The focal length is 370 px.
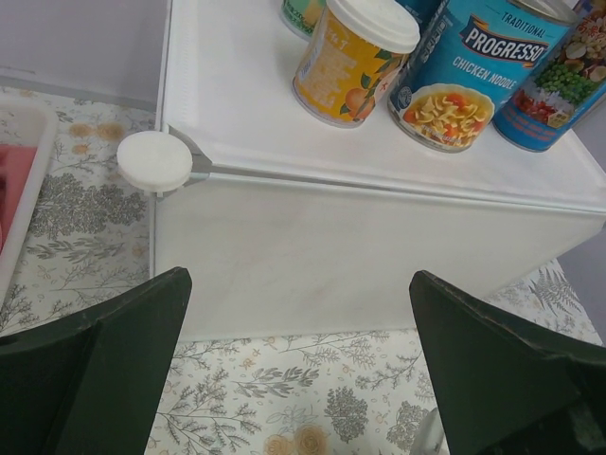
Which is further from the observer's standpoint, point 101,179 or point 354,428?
point 101,179

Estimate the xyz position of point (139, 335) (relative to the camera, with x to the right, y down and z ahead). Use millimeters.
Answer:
(-49, 30, 108)

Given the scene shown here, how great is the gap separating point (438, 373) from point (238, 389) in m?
0.367

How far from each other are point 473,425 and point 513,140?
0.328 meters

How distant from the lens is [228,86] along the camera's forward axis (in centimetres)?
24.4

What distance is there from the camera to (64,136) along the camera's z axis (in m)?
0.544

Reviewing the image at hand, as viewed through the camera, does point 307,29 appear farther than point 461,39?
Yes

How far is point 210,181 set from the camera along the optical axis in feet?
0.669

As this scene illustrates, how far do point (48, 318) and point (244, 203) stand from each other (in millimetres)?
331

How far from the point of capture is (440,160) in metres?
0.292

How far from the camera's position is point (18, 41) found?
0.539 meters

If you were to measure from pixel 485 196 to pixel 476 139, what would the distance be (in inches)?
3.38

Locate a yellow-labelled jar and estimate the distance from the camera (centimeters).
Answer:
[352, 59], 23.1 centimeters

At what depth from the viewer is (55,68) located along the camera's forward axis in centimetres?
57.9

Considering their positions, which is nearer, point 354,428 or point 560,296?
point 354,428

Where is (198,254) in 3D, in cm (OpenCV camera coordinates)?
(-7.8, 1.6, 26.8)

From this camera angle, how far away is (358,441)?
1.466ft

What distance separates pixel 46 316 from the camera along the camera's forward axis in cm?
40.9
